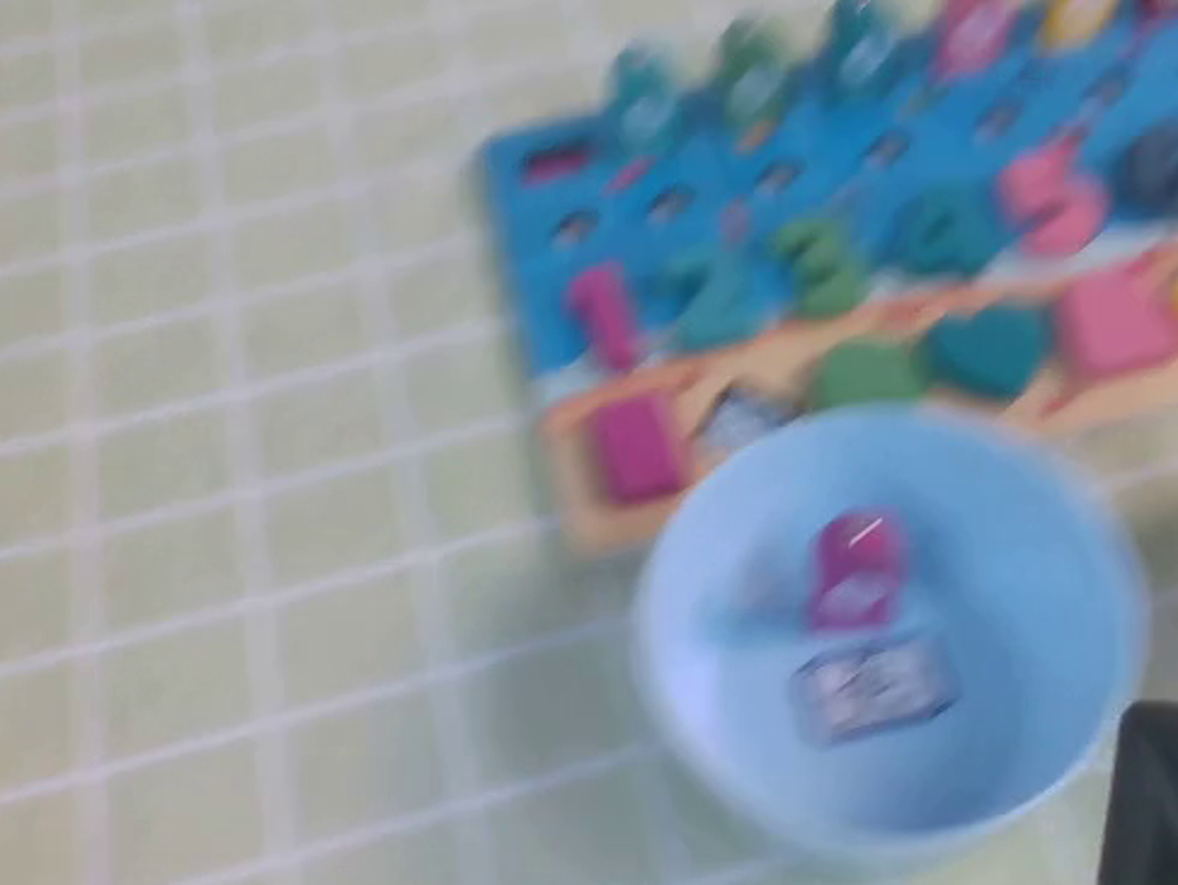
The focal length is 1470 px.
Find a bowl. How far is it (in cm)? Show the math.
Pixel: (1041, 634)
Edges: (708, 785), (1070, 470)
Span in the image = √((1070 − 708)² + (785 − 470)²) = 480 px
Real span ≈ 12.2 cm
Distance from the camera = focal length × real span ÷ span in the image = 1470 × 12.2 ÷ 480 = 37.4 cm
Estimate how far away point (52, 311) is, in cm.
49.2
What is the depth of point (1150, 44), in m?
0.517
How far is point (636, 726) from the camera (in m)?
0.394
